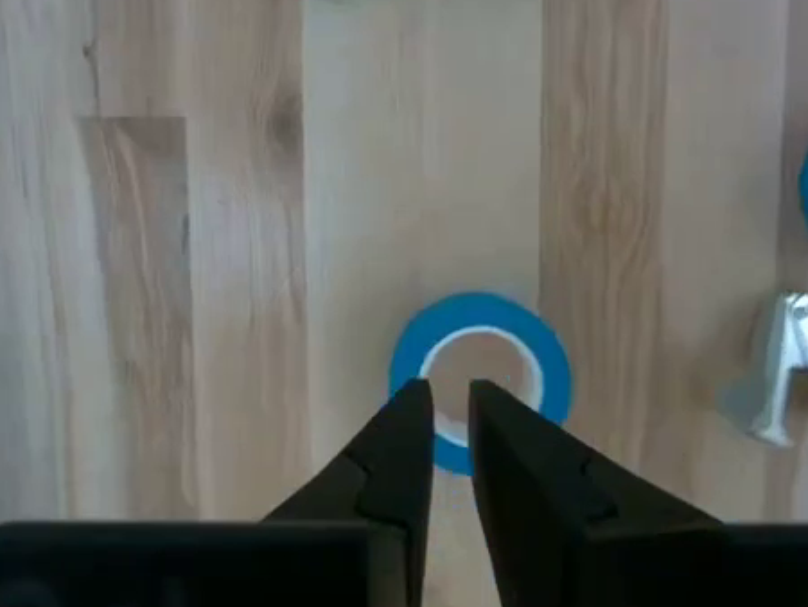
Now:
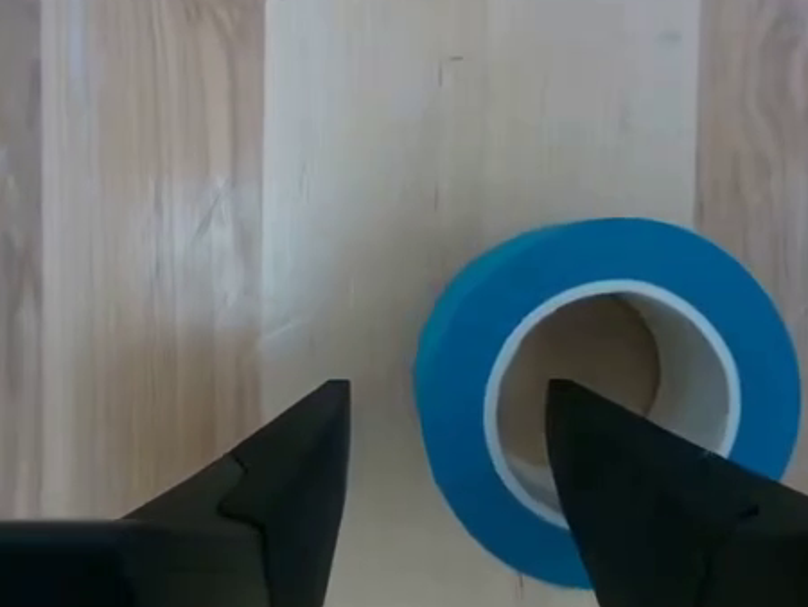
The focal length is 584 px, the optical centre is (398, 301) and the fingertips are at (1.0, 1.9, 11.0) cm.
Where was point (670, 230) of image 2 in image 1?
[515, 306]
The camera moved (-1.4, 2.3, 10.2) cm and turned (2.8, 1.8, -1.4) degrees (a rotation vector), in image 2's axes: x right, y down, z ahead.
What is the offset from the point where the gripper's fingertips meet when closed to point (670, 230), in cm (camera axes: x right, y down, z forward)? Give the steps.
Same point in image 1: (515, 306)
Lens distortion: small
With the camera's turn undone = (515, 306) rotated by (-2.8, -1.8, 1.4) degrees = (496, 337)
Parallax in x = 496 - 670 = -174 px
Pixels from centre = 496 - 398 = 98 px
Depth = (focal length * move right - pixels from centre * move ahead) / parallax = (584 * (-1.4) - 98 * 10.2) / (-174) = (-817.6 - 999.6) / (-174) = -1817.2 / (-174) = 10.4 cm
Right of the camera = (x - centre x) * depth / focal length = (670 - 398) * 10.4 / 584 = 4.8 cm
Down from the camera = (y - centre y) * depth / focal length = (230 - 301) * 10.4 / 584 = -1.3 cm
Offset = (right, down, depth) - fingertips = (4.8, -1.3, 10.4) - (1.0, 1.9, 11.0) = (3.8, -3.2, -0.6) cm
Would the fingertips close on that exact spot? no
